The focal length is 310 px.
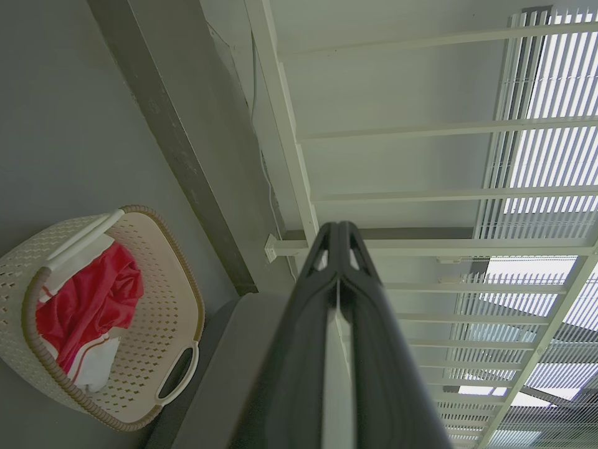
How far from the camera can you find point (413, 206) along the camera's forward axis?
111.5 cm

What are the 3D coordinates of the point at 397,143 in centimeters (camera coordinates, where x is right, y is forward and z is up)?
(32.6, 98.4, 27.0)

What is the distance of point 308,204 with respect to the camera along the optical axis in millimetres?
875

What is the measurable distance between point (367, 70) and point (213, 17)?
17.53 inches

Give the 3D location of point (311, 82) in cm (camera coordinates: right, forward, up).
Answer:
(3.9, 90.9, 43.3)

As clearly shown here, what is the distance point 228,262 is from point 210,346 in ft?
0.853

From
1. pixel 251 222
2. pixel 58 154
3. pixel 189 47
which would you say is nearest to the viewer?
pixel 58 154

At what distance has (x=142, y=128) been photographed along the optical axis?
636 mm

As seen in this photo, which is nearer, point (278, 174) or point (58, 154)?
point (58, 154)

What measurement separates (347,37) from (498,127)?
463mm

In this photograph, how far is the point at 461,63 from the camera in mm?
790

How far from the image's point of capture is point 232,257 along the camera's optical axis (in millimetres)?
887

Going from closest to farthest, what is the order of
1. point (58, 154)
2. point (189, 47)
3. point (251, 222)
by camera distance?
1. point (58, 154)
2. point (189, 47)
3. point (251, 222)

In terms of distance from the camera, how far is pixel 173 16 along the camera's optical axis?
61.3 centimetres

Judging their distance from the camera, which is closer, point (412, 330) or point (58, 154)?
point (58, 154)

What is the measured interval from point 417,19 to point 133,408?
100.4 cm

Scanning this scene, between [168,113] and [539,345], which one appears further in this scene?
[539,345]

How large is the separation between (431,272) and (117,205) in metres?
1.009

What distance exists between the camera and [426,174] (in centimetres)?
104.1

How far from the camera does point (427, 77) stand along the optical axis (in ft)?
2.727

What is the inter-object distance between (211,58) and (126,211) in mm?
505

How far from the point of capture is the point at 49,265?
32.1 cm

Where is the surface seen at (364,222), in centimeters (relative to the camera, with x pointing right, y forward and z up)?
(26.4, 120.7, 0.9)
